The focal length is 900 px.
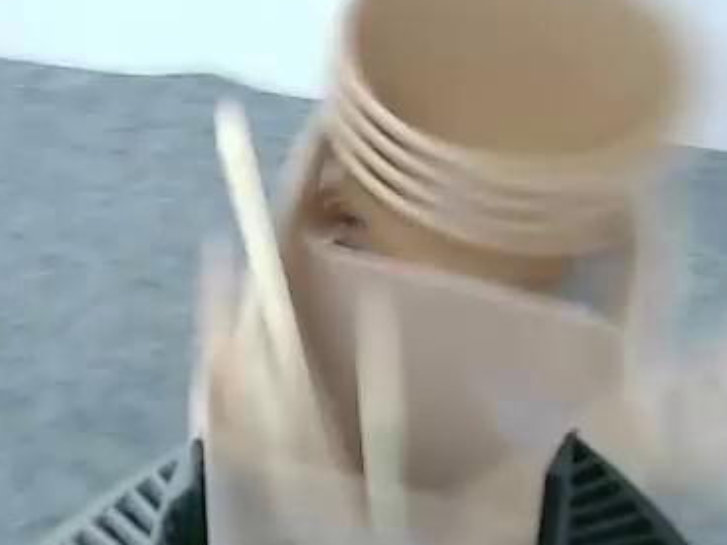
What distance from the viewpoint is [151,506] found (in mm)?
107

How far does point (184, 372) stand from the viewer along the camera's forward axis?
0.295 meters

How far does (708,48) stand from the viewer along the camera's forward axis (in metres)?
0.425

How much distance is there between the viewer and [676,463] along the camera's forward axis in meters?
0.318

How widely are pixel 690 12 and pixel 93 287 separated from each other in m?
0.288

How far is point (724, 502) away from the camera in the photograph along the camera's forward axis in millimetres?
308

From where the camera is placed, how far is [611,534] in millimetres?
103

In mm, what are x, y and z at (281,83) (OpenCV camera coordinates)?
(-39, -90, 432)

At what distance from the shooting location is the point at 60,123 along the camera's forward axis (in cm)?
35.1

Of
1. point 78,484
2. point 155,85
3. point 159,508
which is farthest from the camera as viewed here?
point 155,85

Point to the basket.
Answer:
(407, 506)

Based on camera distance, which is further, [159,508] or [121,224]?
[121,224]

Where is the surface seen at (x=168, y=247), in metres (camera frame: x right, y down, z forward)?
(-0.071, -0.009, 0.324)

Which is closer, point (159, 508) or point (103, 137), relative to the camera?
point (159, 508)

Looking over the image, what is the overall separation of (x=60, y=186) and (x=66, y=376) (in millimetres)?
84

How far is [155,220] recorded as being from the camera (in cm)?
33.0

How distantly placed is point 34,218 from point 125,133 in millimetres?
55

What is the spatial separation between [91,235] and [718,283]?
244 millimetres
